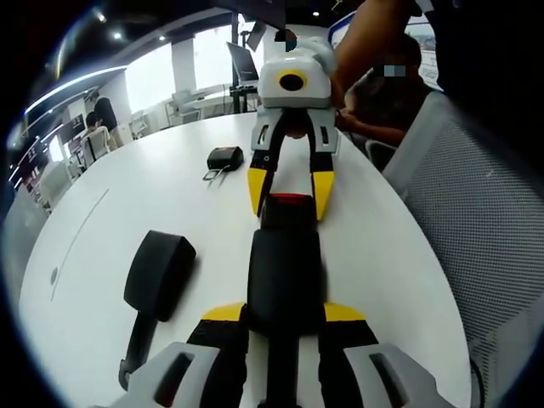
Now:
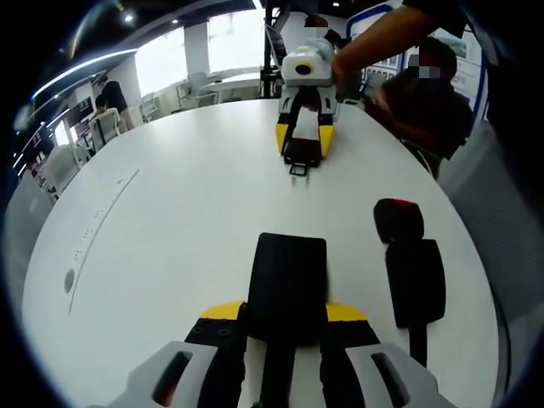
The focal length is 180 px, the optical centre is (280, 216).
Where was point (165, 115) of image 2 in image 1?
[153, 132]
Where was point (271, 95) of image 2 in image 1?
[241, 111]
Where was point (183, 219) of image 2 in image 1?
[125, 222]
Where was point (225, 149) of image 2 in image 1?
[171, 164]
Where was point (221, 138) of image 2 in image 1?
[173, 155]
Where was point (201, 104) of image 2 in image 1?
[185, 121]
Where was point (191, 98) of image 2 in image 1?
[179, 115]
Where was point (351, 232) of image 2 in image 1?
[236, 226]
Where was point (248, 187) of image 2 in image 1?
[172, 194]
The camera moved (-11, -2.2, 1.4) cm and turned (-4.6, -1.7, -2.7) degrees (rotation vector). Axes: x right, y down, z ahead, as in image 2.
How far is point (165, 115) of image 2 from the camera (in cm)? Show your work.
In image 1: (153, 132)
Lens distortion: too large to triangulate
Estimated depth ≈ 281.6 cm
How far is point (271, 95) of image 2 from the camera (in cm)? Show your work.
In image 1: (241, 111)
Lens distortion: too large to triangulate
Estimated depth ≈ 75.2 cm
